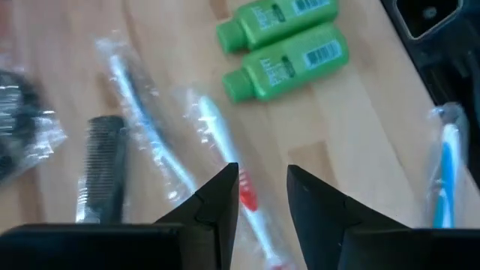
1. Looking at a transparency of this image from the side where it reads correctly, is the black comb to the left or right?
Left.
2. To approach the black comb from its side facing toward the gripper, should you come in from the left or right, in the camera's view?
Right.
